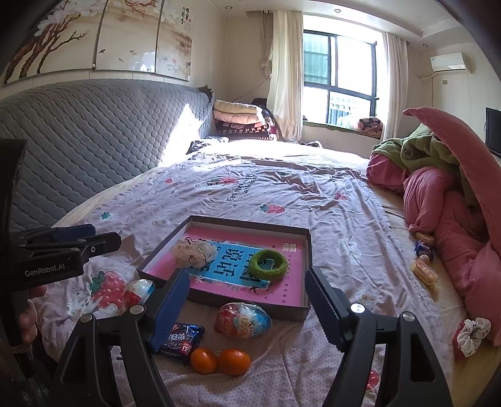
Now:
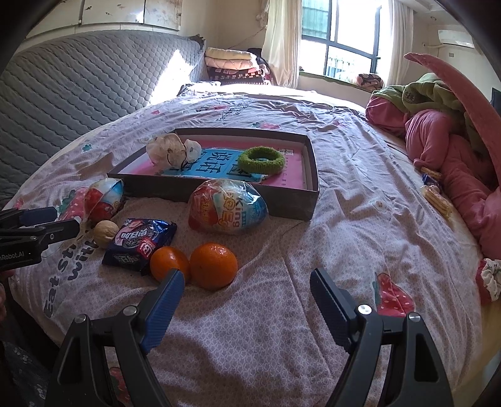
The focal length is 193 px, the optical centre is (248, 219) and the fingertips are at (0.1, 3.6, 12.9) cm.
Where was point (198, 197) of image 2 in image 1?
[222, 318]
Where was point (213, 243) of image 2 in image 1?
[234, 349]
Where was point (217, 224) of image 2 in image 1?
[236, 335]
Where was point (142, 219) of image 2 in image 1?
[178, 323]
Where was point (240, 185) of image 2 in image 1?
[252, 309]
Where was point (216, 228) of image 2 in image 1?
[235, 336]
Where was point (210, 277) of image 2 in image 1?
[232, 370]
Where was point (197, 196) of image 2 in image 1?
[222, 317]
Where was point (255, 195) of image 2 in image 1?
[262, 315]
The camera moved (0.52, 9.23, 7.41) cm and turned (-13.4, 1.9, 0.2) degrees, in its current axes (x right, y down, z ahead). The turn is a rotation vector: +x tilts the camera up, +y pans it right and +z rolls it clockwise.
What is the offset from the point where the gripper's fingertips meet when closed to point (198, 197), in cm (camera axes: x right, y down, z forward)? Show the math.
In image 1: (222, 318)
Lens distortion: too large to triangulate
Depth by eye ≈ 17.1 cm
Right of the camera ≈ -4.6 cm
Down from the camera ≈ -2.0 cm
From the fingertips = (right, down, depth) - fingertips = (-4.6, -2.0, 17.1) - (0.1, 3.6, 12.9) = (-4.7, -5.6, 4.2) cm
Between the fingers? no
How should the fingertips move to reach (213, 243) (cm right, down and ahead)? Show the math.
In image 1: (234, 349)
Lens distortion: too large to triangulate
Depth by eye ≈ 15.7 cm
Right of the camera = (x - centre x) × depth / focal length = (213 - 248) × 15.7 / 193 = -2.8 cm
Down from the camera = (y - centre y) × depth / focal length = (243 - 219) × 15.7 / 193 = 2.0 cm
From the fingertips = (right, down, depth) - fingertips = (-2.8, 2.0, 15.7) - (0.1, 3.6, 12.9) = (-2.9, -1.6, 2.8) cm
Between the fingers? no
